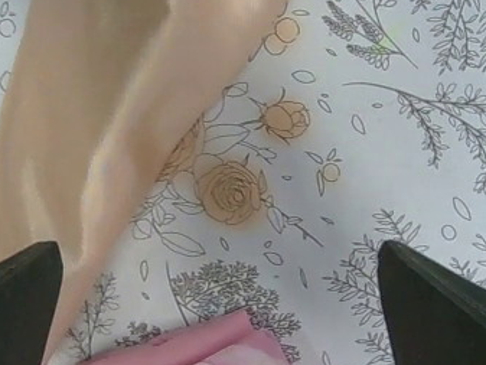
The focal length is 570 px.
* **claw tip to the gathered napkin seen at (133, 45) distance:** 10.3 centimetres
